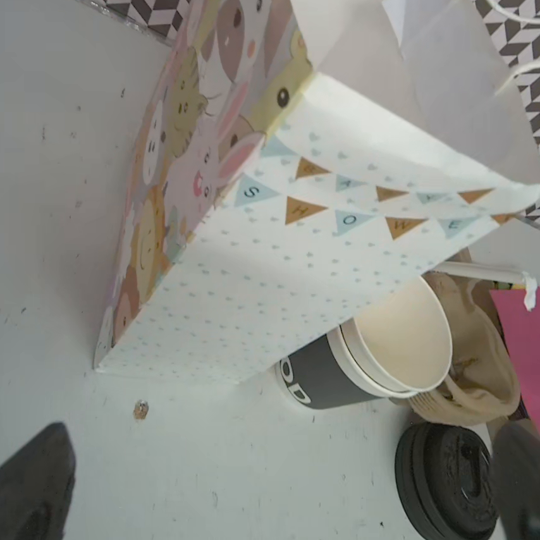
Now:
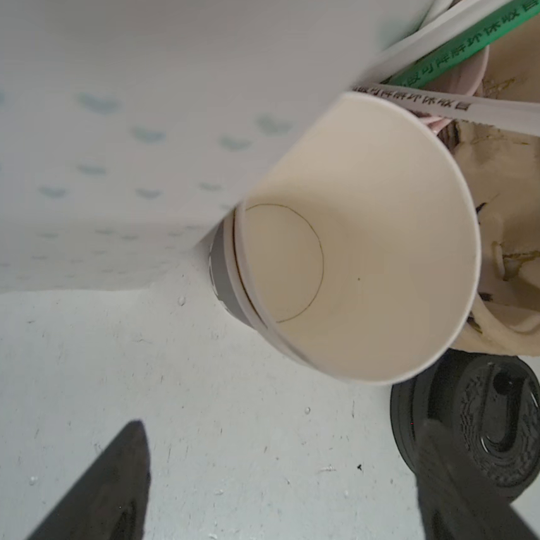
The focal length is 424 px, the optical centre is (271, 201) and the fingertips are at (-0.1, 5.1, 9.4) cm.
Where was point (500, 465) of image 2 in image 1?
[476, 506]
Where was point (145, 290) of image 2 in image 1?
[239, 382]
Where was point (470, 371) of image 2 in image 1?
[446, 441]
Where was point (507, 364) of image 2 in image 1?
[467, 436]
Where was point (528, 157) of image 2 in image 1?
[458, 299]
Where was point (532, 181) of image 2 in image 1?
[462, 314]
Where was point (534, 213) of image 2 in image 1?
[466, 335]
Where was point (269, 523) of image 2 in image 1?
out of view
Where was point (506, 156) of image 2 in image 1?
[446, 298]
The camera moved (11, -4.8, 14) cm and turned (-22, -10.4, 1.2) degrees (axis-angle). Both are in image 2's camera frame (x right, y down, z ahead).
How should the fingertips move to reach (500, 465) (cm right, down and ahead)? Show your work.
Match in image 1: (476, 506)
Lens distortion: small
With the camera's turn undone = (476, 506) rotated by (22, 10.4, -1.2) degrees = (538, 317)
Shift in y = 317 - 465 = -148 px
Pixels from centre = 317 - 201 = 116 px
Depth = (focal length · move down - pixels from centre · move ahead) / shift = (424 · (-4.8) - 116 · 14) / (-148) = (-2035.2 - 1624) / (-148) = -3659.2 / (-148) = 24.7 cm
Right of the camera ≈ 13.2 cm
Down from the camera ≈ 14.3 cm
Offset = (right, down, depth) - fingertips = (13.2, 14.3, 24.7) - (-0.1, 5.1, 9.4) = (13.3, 9.2, 15.3) cm
Is that point where the fingertips would close? no
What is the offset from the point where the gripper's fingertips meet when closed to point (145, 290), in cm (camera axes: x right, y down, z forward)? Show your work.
Match in image 1: (239, 382)
Lens distortion: small
With the camera's turn undone = (239, 382) rotated by (22, 10.4, -1.2) degrees = (318, 209)
Shift in x = 318 - 145 = 173 px
Pixels from centre = 318 - 271 = 47 px
Depth = (focal length · move right - pixels from centre · move ahead) / shift = (424 · 11 - 47 · 14) / 173 = (4664 - 658) / 173 = 4006 / 173 = 23.2 cm
Right of the camera ≈ -7.0 cm
Down from the camera ≈ 4.6 cm
Offset = (right, down, depth) - fingertips = (-7.0, 4.6, 23.2) - (-0.1, 5.1, 9.4) = (-6.9, -0.5, 13.8) cm
Is that point where the fingertips would close? no
